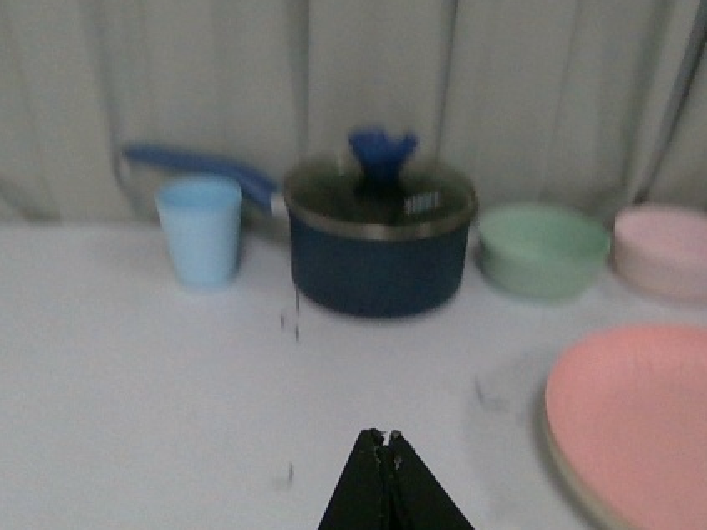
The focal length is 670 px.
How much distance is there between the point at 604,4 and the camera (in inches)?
23.44

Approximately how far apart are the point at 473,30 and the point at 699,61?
21.6 cm

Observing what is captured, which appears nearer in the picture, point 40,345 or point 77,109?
point 40,345

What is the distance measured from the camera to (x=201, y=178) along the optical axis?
619mm

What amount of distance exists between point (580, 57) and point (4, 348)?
0.557 metres

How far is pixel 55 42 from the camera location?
0.572m

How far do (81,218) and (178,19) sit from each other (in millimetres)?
242

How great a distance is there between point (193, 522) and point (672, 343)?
36.8cm

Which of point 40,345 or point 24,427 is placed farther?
point 40,345

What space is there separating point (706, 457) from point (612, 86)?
0.354 meters

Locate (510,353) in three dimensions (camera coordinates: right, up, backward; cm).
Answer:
(12.5, -7.1, -54.1)

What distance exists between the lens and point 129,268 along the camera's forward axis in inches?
24.92

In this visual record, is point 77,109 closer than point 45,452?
No

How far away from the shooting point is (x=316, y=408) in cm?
47.6

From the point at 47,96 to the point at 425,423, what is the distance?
0.445 metres

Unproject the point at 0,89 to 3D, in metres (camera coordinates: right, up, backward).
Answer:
(-0.328, 0.163, -0.603)

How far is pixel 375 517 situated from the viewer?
0.078 m

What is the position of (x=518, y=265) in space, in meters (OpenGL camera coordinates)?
(0.142, -0.001, -0.590)

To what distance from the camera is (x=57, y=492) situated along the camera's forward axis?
39.7cm

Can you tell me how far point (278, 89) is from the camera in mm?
610

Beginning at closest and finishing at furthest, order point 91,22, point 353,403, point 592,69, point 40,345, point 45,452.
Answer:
point 45,452
point 353,403
point 40,345
point 91,22
point 592,69

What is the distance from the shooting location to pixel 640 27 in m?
0.608

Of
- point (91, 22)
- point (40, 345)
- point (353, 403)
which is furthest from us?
point (91, 22)
